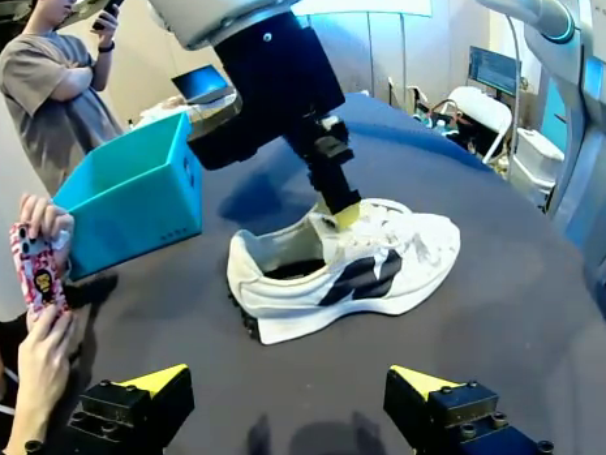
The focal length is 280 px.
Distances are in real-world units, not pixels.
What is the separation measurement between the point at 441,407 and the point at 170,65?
2.597m

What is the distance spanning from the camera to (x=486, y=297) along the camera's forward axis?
0.963 feet

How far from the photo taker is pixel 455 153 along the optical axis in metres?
0.590

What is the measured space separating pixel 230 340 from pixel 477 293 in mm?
319

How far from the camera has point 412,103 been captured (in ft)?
5.857

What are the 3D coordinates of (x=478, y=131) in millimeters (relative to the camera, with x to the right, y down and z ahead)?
(895, -525, 1147)

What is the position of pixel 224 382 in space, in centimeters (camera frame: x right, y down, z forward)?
(-8.4, 16.4, 25.2)

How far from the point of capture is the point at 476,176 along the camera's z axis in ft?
1.666

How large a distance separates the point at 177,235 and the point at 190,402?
0.377 metres

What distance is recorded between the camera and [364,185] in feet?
1.641

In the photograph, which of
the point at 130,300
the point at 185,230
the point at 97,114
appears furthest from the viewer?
the point at 97,114

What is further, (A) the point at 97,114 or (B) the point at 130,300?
(A) the point at 97,114

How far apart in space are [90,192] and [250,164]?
0.424 meters

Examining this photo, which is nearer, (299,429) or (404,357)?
(299,429)

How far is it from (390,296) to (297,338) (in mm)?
112

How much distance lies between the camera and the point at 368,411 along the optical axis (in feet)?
0.712

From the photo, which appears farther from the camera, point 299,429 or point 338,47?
point 338,47

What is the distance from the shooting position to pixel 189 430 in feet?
0.687

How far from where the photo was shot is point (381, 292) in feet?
0.901

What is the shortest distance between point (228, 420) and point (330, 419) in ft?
0.338

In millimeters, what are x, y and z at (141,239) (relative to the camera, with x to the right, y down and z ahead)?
(-271, 12, 408)

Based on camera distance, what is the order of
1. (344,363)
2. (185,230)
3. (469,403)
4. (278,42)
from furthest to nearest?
(185,230) → (344,363) → (278,42) → (469,403)

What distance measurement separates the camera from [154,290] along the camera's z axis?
363 millimetres
